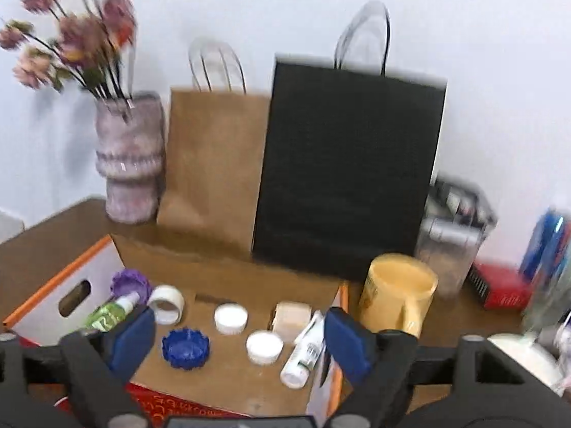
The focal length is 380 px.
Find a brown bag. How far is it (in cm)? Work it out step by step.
Location: (215, 147)
Opposite edges: (203, 237), (227, 46)
Apparent span = sqrt((227 - 203)^2 + (237 - 46)^2) = 193 px
Actual span: about 35.4 cm
Depth = focal length * actual span / apparent span = 380 * 35.4 / 193 = 69.7 cm
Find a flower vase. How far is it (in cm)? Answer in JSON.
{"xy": [127, 126], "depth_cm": 63.8}
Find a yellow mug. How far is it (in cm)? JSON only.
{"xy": [386, 296], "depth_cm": 44.3}
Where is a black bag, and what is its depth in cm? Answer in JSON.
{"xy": [351, 142], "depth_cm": 51.6}
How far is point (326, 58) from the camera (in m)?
0.583
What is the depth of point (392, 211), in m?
0.524
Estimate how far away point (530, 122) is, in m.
0.484
